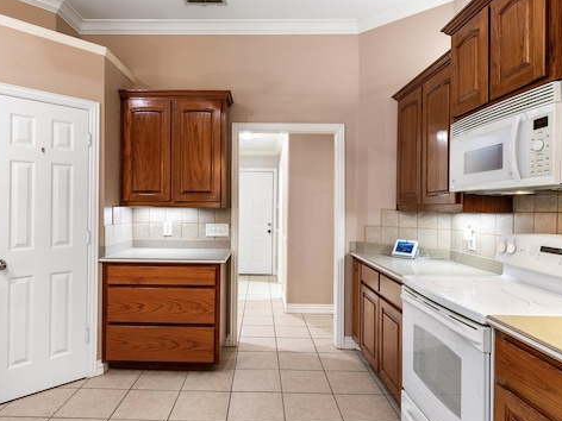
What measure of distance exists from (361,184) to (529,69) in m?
1.98

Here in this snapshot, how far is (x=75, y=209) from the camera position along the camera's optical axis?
2.80m

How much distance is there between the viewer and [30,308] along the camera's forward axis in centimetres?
262

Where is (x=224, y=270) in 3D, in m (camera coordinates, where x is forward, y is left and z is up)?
(3.13, 0.46, -0.50)

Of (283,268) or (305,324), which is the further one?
(283,268)

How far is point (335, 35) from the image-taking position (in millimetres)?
3367

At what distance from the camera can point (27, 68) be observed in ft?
8.45

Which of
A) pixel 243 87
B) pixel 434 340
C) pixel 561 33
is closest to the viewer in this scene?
pixel 561 33

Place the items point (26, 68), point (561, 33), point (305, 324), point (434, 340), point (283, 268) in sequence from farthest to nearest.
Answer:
point (283, 268) > point (305, 324) > point (26, 68) > point (434, 340) > point (561, 33)

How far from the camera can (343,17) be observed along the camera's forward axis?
10.7ft

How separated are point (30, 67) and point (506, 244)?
320 cm

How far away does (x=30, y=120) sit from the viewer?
2.59m

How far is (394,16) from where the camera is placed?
3073 millimetres

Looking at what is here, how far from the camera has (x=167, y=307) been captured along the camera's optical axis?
2.86 meters

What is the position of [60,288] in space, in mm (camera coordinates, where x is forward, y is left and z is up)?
(2743, 1551, -550)

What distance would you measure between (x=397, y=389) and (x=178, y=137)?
2.49 m

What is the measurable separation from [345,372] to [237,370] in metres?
0.85

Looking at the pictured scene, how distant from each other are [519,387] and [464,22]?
176cm

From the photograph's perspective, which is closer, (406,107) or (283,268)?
(406,107)

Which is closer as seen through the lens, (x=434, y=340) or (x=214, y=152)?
(x=434, y=340)

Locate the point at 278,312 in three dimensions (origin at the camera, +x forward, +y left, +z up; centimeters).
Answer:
(460, 2, -127)

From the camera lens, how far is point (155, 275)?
2.87 meters

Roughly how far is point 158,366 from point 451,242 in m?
2.45
